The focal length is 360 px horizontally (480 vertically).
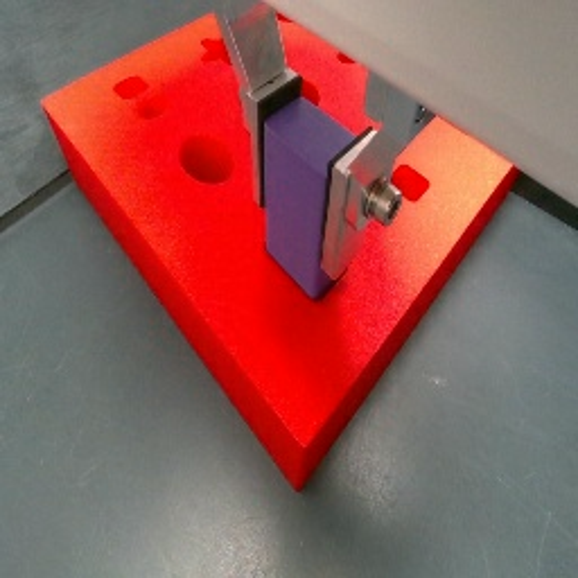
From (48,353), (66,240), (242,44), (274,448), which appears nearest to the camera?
(242,44)

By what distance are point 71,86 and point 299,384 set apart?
211 mm

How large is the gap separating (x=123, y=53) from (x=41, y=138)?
81 millimetres

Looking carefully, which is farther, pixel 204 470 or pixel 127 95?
pixel 127 95

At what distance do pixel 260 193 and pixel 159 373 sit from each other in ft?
0.311

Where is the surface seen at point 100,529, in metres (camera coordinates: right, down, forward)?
(-0.081, 0.080, 0.157)

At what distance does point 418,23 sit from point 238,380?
0.120 m

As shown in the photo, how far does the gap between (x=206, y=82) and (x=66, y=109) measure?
0.087m

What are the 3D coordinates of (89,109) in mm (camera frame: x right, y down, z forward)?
(-119, -84, 216)

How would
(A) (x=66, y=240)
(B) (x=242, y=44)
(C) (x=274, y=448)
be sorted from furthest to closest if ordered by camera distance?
(A) (x=66, y=240) > (C) (x=274, y=448) > (B) (x=242, y=44)

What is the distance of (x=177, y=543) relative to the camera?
15.5cm

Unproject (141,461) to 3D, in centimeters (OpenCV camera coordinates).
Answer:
(-6.9, 6.2, 17.1)

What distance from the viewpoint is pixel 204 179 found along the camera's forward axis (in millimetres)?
224

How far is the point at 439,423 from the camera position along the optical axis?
0.599 ft

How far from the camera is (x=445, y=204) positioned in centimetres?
18.4

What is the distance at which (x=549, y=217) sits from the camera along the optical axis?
25.4 cm

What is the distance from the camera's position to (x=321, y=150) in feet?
0.406

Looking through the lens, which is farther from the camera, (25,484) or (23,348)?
(23,348)

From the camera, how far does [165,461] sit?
0.561ft

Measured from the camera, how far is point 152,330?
204 mm

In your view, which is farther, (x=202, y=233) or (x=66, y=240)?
(x=66, y=240)

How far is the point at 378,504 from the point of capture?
0.539 ft

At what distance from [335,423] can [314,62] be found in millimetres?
189
